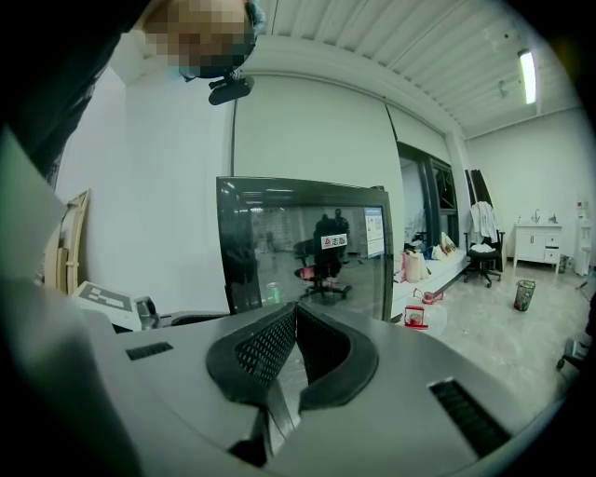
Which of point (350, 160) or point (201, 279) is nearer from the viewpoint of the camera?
point (201, 279)

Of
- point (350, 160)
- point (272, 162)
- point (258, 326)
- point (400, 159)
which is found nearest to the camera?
point (258, 326)

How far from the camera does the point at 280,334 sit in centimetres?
8.1

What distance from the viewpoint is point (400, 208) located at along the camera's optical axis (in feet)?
4.476

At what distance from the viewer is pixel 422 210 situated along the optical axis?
1.814m

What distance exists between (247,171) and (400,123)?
216.5cm

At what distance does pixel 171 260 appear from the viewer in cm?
71.2

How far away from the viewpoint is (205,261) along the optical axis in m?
0.762

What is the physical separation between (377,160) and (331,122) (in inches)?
24.02

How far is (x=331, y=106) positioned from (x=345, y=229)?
1570 millimetres

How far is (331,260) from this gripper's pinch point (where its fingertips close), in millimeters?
198

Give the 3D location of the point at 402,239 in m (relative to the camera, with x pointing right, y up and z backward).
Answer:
(1.178, -0.040, -1.389)

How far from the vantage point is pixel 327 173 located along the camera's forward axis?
3.655ft

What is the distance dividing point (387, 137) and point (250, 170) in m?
1.634

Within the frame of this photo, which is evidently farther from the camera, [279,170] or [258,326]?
[279,170]

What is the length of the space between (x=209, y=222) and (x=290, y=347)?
877mm

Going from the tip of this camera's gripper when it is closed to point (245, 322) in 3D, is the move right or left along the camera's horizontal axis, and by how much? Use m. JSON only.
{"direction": "left", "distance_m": 0.026}

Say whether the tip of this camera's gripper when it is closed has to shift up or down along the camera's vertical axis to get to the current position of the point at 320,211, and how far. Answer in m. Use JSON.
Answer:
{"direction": "up", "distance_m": 0.104}

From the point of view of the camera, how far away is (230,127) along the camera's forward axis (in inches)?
34.96

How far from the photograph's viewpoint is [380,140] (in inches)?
50.45

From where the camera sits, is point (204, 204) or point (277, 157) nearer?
point (204, 204)

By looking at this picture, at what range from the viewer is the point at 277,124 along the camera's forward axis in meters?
0.997

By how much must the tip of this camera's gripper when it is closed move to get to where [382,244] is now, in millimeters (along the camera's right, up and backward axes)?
(222, 32, -226)

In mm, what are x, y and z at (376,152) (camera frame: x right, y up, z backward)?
(830, 902, -1263)

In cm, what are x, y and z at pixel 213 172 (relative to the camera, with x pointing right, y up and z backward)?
(-53.4, 39.7, -75.5)

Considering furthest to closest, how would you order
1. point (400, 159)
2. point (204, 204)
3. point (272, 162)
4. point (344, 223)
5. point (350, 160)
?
point (400, 159) > point (350, 160) > point (272, 162) > point (204, 204) > point (344, 223)

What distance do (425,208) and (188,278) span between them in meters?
3.017
